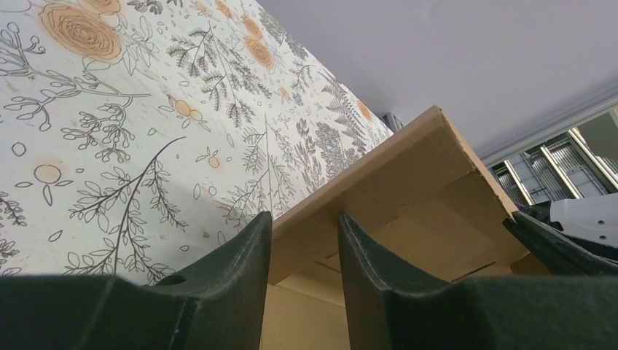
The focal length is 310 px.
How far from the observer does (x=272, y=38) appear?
0.381 metres

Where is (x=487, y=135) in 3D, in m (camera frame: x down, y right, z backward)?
(-0.101, 0.422, -0.741)

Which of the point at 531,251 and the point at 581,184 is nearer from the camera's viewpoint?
the point at 531,251

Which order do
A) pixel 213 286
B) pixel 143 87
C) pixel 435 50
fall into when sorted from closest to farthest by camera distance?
pixel 213 286 < pixel 143 87 < pixel 435 50

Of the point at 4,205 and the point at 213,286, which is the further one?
the point at 4,205

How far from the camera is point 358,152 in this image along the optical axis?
1.367ft

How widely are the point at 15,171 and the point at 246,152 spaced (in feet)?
0.446

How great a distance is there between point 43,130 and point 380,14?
486mm

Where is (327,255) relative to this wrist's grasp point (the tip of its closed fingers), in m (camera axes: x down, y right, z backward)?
(0.022, 0.011, -0.017)

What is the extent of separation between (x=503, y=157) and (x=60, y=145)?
0.854 metres

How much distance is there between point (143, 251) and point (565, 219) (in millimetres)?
450

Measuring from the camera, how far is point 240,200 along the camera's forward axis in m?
0.209

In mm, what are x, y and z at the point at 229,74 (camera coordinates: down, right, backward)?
(-91, -70, -273)

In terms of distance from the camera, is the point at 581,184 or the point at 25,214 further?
the point at 581,184

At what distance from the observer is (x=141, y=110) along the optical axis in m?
0.183

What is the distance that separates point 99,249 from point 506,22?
646mm

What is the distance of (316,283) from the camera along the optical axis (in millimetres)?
224

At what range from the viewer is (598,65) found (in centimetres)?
60.9

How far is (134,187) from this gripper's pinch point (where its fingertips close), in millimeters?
88

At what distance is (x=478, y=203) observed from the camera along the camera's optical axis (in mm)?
188

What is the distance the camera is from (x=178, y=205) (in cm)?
17.2

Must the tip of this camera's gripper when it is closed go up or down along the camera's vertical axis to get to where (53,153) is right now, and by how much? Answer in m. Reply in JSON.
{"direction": "up", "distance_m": 0.030}

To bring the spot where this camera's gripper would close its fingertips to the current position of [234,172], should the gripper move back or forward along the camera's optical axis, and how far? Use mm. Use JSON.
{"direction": "forward", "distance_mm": 68}

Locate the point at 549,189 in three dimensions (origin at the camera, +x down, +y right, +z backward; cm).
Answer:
(12.8, 265.6, -345.1)

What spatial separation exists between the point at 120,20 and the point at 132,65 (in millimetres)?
38

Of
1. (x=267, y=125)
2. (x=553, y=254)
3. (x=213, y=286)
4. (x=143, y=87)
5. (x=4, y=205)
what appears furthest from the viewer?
(x=267, y=125)

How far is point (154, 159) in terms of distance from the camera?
0.570 ft
